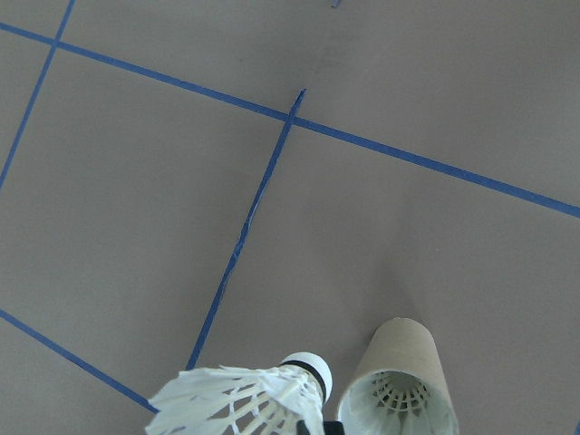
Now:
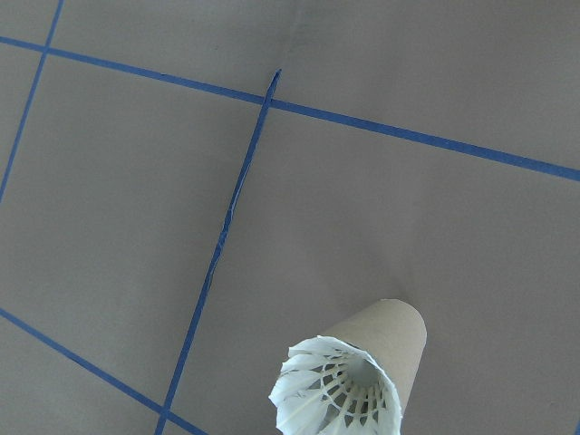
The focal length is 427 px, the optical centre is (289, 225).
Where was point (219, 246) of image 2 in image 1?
[234, 256]
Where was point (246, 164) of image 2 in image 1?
[266, 178]
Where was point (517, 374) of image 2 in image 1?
[518, 393]
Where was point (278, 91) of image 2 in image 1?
[302, 109]
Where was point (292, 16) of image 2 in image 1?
[319, 38]
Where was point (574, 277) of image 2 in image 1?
[573, 307]
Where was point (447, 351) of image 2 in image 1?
[454, 368]
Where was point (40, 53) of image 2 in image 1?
[49, 46]
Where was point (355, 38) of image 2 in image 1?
[381, 66]
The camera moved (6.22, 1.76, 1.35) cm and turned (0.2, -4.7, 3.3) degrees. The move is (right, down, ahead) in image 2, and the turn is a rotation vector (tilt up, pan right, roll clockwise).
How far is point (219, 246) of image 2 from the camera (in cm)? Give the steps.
Match in image 1: (234, 256)
Lens distortion: small
Without the rotation = (234, 256) rotated by (-0.2, 4.7, -3.3) degrees = (271, 259)
Disparity in x = 271 - 219 = 52 px
Pixels from centre = 271 - 289 = -18 px
Depth = (focal length * move right - pixels from centre * move ahead) / disparity = (427 * 6.22 - (-18) * 1.35) / 52 = (2655.94 - (-24.3)) / 52 = 2680.24 / 52 = 51.5 cm
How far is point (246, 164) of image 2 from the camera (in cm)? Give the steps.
Match in image 1: (266, 178)
Lens distortion: small
Without the rotation = (266, 178) rotated by (-0.2, 4.7, -3.3) degrees = (298, 180)
Disparity in x = 298 - 246 = 52 px
Pixels from centre = 298 - 289 = 9 px
Depth = (focal length * move right - pixels from centre * move ahead) / disparity = (427 * 6.22 - 9 * 1.35) / 52 = (2655.94 - 12.15) / 52 = 2643.79 / 52 = 50.8 cm
